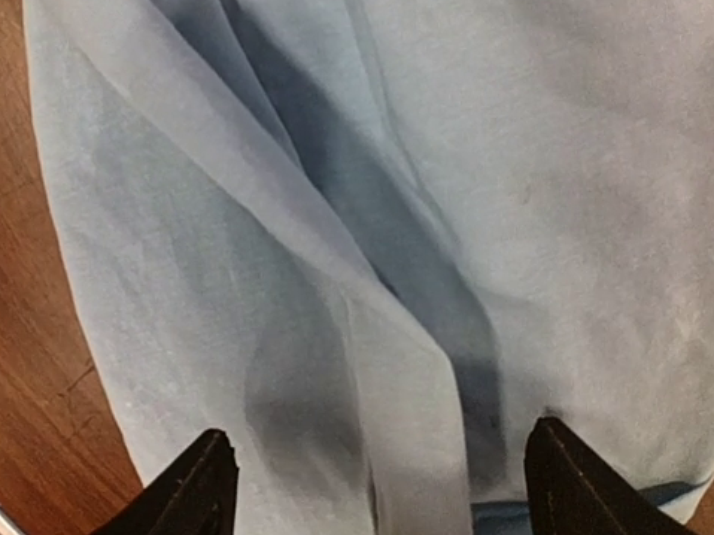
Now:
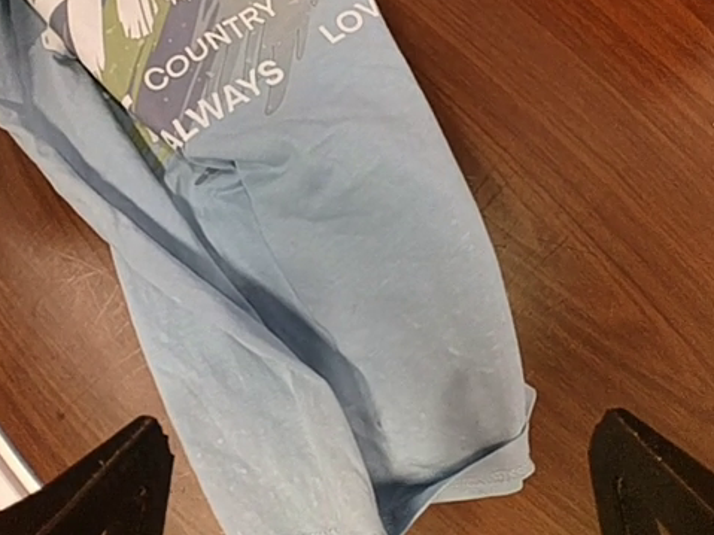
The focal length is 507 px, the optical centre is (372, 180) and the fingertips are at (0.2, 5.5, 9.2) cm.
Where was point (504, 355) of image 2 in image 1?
out of view
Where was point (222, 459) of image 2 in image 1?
[172, 419]
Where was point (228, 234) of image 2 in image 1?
out of view
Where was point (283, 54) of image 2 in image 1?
out of view
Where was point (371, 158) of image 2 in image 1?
out of view
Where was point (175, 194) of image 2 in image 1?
out of view
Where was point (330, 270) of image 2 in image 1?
[496, 96]
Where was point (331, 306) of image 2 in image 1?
[479, 177]
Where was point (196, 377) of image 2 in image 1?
[140, 258]
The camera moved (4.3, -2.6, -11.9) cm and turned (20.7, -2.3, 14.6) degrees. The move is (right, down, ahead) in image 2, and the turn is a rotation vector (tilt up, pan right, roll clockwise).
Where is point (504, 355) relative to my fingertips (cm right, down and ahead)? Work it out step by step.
Match in image 1: out of view, so can't triangulate
Depth by eye: about 18.3 cm
Right of the camera: about 5.1 cm
Down from the camera: about 6.8 cm
Offset = (right, down, depth) - fingertips = (5.1, 6.8, 18.3) - (0.2, 5.5, 9.2) = (4.9, 1.3, 9.1) cm
Between the fingers? no
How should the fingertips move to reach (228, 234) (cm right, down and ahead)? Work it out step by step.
Match in image 1: out of view, so can't triangulate
Depth by eye: about 22.8 cm
Right of the camera: about -6.7 cm
Down from the camera: about 2.5 cm
Offset = (right, down, depth) - fingertips = (-6.7, 2.5, 22.8) - (0.2, 5.5, 9.2) = (-6.9, -3.0, 13.6) cm
Between the fingers? no
